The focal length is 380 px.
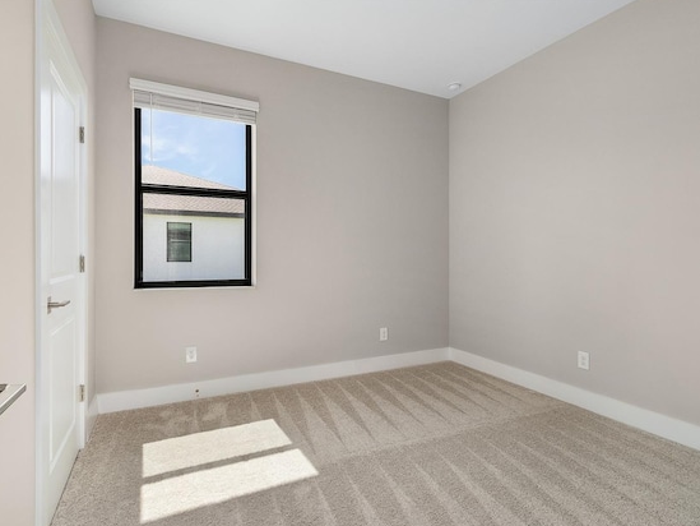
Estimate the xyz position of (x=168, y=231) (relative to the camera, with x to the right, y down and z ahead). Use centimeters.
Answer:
(-141, -24, 293)

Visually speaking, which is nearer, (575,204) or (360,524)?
(360,524)

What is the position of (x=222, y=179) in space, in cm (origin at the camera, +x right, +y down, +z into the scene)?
(-105, -69, 311)

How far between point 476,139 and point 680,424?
2754mm

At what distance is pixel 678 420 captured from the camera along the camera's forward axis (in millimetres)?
2403

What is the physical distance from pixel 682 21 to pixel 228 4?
2.86 meters

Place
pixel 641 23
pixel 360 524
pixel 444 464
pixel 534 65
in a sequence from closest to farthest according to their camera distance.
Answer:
pixel 360 524 → pixel 444 464 → pixel 641 23 → pixel 534 65

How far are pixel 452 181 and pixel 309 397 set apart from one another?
264cm

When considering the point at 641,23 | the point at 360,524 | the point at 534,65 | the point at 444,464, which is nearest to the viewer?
the point at 360,524

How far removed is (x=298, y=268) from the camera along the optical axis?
11.1 ft

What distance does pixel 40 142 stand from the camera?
1396 millimetres

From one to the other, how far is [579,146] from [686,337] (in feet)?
4.90

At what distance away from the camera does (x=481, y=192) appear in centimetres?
378

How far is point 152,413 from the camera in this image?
272 cm

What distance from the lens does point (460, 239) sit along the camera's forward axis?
402 centimetres

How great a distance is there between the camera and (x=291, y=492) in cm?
185

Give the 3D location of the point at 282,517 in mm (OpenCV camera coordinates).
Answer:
(-299, 1121, 1669)

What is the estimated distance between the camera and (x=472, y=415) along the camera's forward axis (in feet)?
9.01

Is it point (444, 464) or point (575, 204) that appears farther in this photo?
point (575, 204)

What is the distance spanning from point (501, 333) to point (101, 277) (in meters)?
3.36

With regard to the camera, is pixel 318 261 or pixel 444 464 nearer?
pixel 444 464

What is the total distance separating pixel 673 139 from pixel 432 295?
228cm

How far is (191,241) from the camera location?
118 inches
